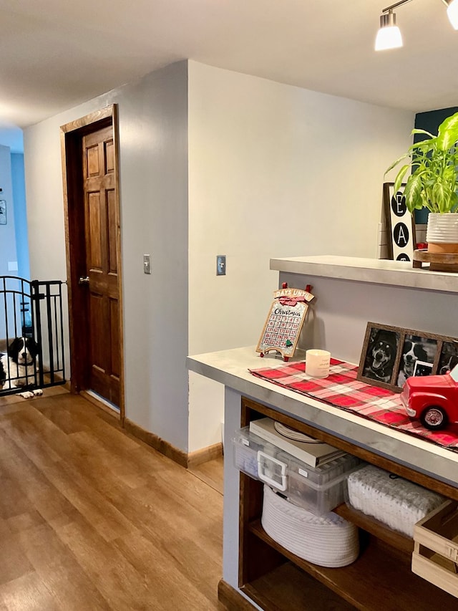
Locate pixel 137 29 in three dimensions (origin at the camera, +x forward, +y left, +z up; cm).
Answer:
(218, 40, 120)

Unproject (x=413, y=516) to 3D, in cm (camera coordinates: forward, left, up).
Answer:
(118, -44, -50)

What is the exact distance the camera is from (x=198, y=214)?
272 centimetres

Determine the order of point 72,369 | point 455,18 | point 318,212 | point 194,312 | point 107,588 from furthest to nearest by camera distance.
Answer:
1. point 72,369
2. point 318,212
3. point 194,312
4. point 107,588
5. point 455,18

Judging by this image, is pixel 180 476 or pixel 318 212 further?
pixel 318 212

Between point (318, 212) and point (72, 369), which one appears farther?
point (72, 369)

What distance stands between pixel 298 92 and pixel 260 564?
266 centimetres

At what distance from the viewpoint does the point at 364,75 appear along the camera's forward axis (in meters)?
2.88

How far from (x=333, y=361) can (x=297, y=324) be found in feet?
0.58

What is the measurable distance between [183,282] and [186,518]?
3.97ft

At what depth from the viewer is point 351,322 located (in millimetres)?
1666

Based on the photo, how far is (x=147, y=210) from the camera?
301cm

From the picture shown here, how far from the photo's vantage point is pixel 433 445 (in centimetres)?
108

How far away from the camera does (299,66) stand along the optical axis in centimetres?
270

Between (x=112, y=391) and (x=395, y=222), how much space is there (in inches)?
100

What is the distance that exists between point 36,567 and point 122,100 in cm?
261

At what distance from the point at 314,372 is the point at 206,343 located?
1381mm

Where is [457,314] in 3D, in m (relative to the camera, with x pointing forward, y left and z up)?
(1.35, -0.62, -0.02)

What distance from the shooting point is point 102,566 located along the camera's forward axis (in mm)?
2086

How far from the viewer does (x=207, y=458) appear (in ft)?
9.81

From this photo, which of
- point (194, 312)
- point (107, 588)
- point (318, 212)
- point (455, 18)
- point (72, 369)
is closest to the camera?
point (455, 18)

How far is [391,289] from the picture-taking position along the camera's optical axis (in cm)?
151

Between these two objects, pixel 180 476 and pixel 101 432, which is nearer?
pixel 180 476
